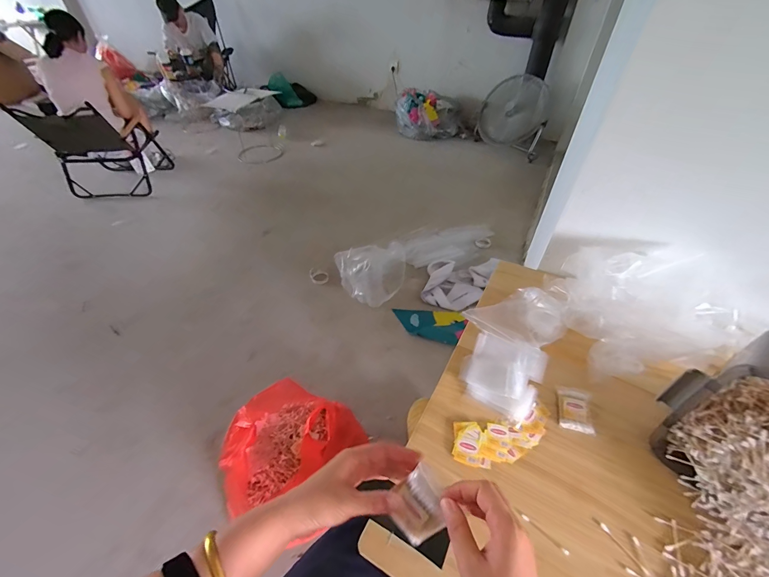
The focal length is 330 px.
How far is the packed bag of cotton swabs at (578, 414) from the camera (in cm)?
63.6
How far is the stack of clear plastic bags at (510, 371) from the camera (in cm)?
68.7
